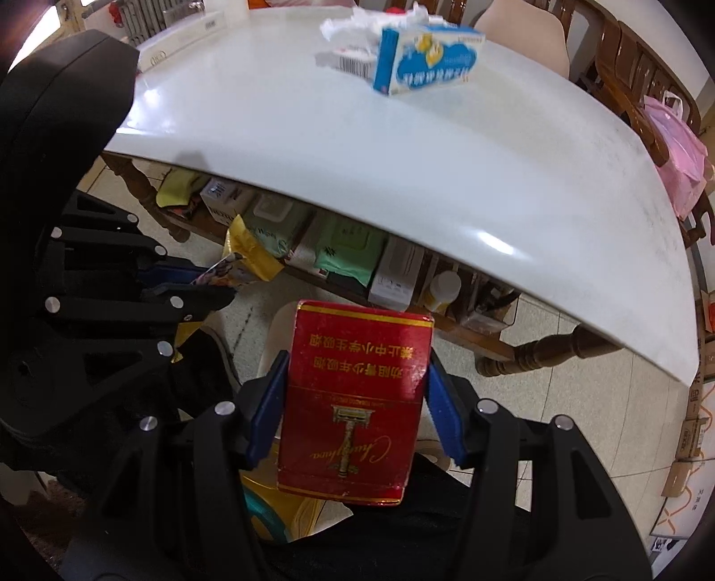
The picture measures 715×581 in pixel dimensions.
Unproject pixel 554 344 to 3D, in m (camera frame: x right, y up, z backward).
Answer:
(0.312, -0.091, -0.350)

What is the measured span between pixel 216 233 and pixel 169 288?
0.467 m

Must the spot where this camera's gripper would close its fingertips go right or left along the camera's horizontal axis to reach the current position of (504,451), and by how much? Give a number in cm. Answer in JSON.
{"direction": "right", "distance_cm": 3.7}

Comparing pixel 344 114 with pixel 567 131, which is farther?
pixel 567 131

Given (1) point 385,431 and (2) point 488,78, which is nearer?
(1) point 385,431

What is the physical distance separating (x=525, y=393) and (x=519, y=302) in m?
0.253

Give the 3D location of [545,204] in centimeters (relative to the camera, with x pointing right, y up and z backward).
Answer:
(12.6, 5.6, -14.8)

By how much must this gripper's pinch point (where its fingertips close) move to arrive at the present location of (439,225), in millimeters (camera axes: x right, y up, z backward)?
(42, 70, -10)

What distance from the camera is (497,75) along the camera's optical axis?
0.219m

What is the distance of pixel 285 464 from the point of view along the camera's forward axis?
0.090 metres

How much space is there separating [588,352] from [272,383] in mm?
406

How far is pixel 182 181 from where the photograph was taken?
463mm

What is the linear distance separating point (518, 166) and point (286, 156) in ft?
0.517

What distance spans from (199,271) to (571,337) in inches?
17.47

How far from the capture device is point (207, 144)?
155 millimetres

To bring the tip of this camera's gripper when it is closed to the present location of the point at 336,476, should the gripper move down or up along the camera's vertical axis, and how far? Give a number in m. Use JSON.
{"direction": "down", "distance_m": 0.039}

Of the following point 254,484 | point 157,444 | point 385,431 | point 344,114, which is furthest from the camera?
point 254,484

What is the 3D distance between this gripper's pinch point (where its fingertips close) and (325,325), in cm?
3.7

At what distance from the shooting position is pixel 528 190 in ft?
0.494

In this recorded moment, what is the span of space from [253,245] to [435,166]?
4.49 inches

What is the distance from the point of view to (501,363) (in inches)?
19.70

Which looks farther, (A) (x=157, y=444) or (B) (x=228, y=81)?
(B) (x=228, y=81)

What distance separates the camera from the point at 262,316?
0.638m

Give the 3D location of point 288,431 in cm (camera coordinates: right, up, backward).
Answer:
(-2.7, -5.6, -9.4)

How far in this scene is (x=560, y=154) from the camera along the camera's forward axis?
0.561 ft

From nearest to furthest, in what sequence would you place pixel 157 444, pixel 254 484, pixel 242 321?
pixel 157 444 < pixel 254 484 < pixel 242 321

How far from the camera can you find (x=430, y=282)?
44.0 cm
